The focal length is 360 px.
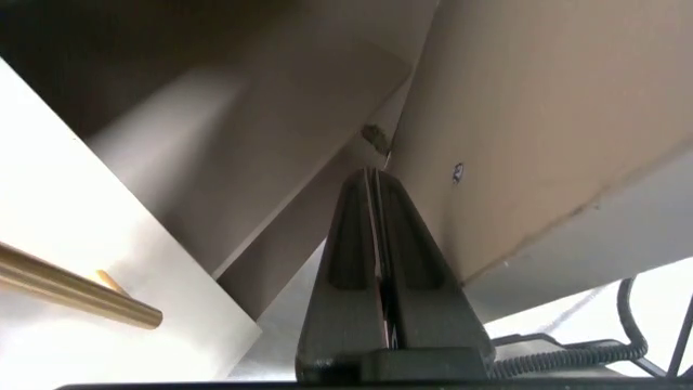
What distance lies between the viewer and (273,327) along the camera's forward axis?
0.70m
